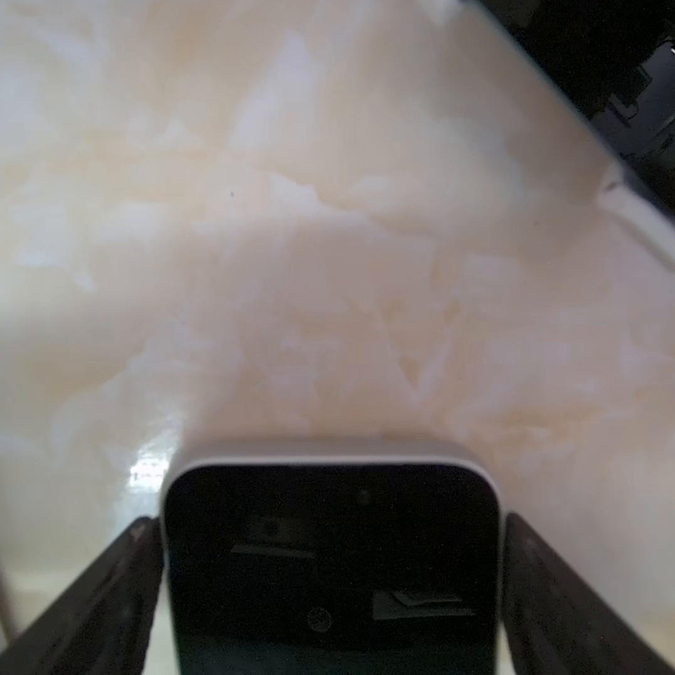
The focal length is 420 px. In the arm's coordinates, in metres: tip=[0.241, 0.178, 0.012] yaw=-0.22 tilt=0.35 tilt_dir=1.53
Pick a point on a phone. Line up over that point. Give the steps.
Phone: at (334, 567)
Going straight down, the gripper lands at: (318, 541)
Offset right in the image ≈ 0.004 m
Offset up in the image ≈ -0.002 m
Image right, in the arm's axes = (cos(yaw), sin(yaw)) = (cos(-0.22), sin(-0.22)) = (0.976, -0.218)
Image up, in the arm's axes = (-sin(yaw), cos(yaw)) = (0.218, 0.976)
Move = offset right · image right + offset up · image up = 0.004 · (0.976, -0.218) + (-0.002) · (0.218, 0.976) = (0.003, -0.003) m
Goal = tip + move = (0.241, 0.178) + (0.003, -0.003) = (0.244, 0.175) m
Length of the move = √(0.003² + (-0.003)²) = 0.004 m
Lined up already (within 0.02 m)? 0.004 < 0.02, so yes
